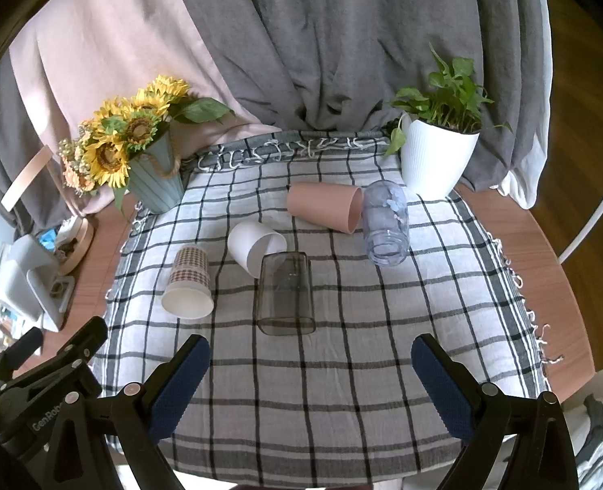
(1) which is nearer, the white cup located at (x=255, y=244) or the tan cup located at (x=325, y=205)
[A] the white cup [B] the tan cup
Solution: A
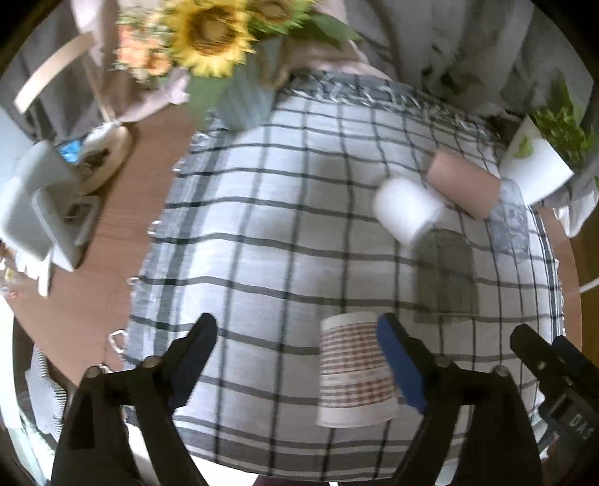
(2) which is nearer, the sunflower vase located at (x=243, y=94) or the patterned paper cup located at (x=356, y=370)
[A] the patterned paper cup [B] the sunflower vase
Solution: A
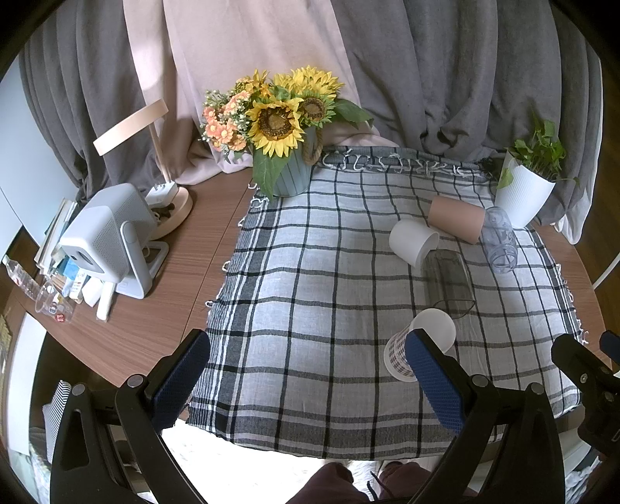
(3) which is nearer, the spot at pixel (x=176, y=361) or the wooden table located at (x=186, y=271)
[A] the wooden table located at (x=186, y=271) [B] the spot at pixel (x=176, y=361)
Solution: B
